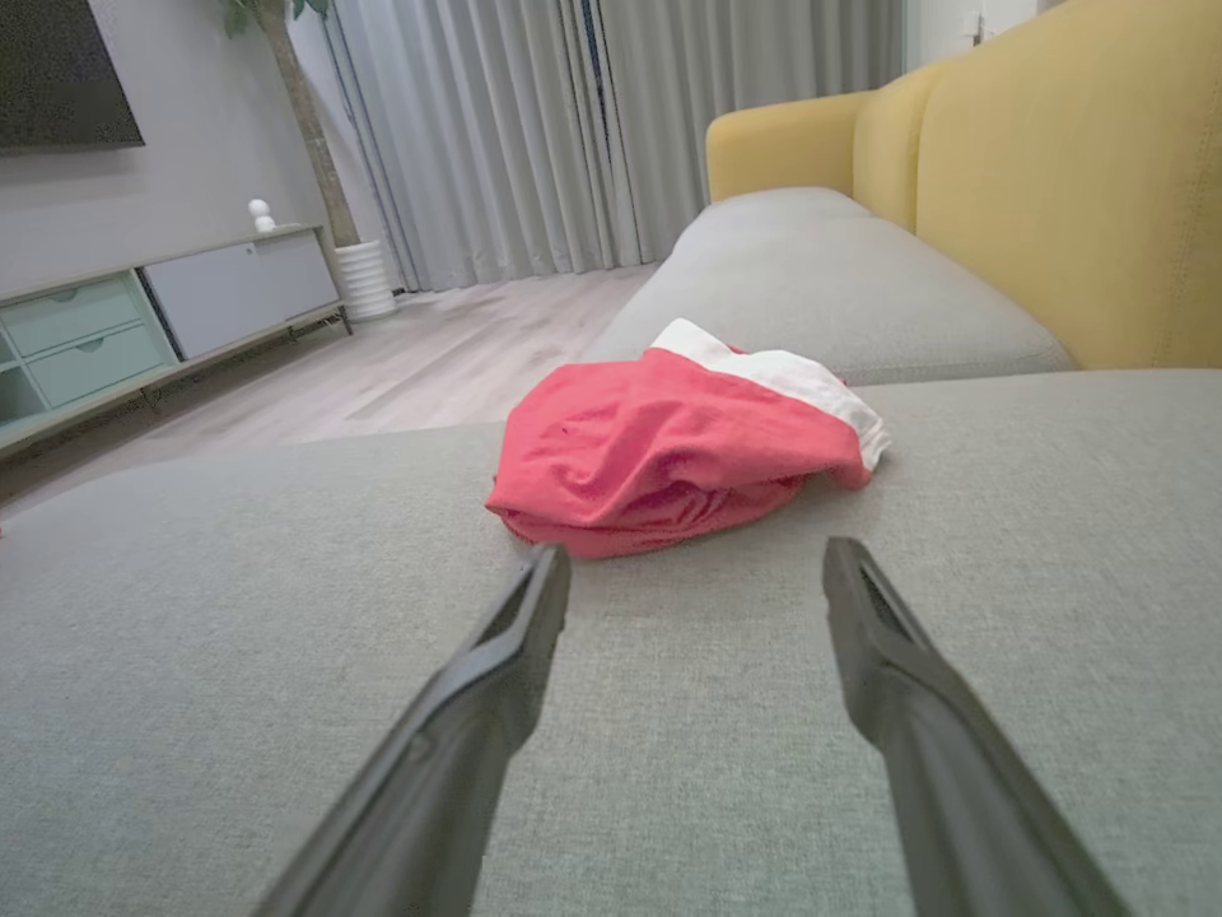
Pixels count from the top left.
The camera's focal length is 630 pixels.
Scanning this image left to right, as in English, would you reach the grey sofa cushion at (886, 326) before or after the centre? After
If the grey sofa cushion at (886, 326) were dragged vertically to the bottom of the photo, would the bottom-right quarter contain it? Yes
